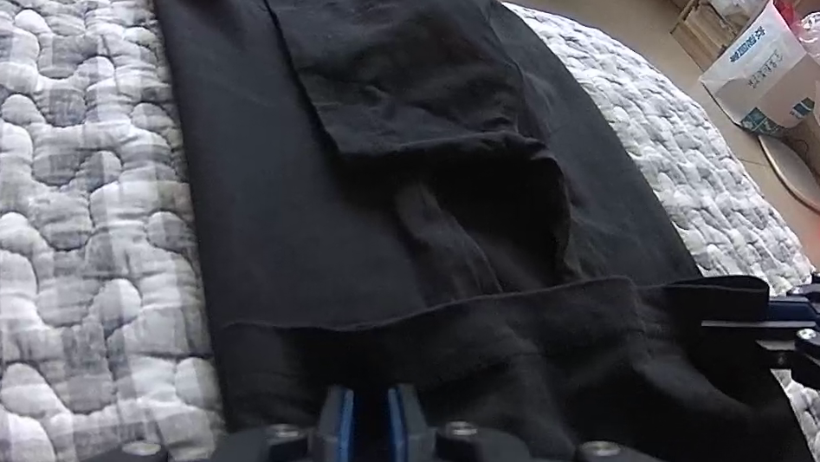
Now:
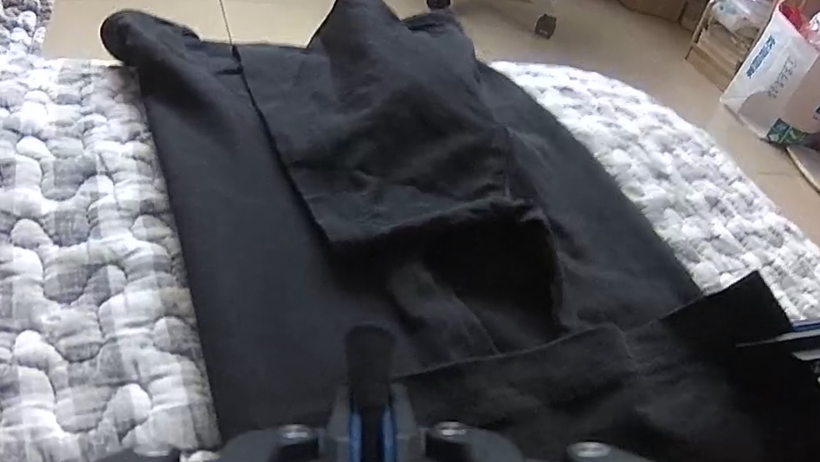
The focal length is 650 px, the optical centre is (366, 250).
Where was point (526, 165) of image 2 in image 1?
[534, 107]
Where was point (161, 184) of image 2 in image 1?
[165, 73]
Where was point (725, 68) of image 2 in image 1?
[709, 49]
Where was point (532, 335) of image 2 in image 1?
[530, 276]
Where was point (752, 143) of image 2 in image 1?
[729, 126]
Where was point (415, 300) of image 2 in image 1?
[419, 222]
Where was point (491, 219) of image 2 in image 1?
[502, 153]
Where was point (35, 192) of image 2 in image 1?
[30, 67]
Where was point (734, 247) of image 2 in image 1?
[721, 221]
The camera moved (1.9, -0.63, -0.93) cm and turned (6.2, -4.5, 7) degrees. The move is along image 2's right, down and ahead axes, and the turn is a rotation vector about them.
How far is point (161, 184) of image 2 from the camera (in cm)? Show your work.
Match in image 1: (165, 73)
Lens distortion: too large to triangulate
Estimated depth ~ 25.8 cm
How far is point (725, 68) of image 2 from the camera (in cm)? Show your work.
Match in image 1: (709, 49)
Lens distortion: too large to triangulate
Estimated depth ~ 175.3 cm
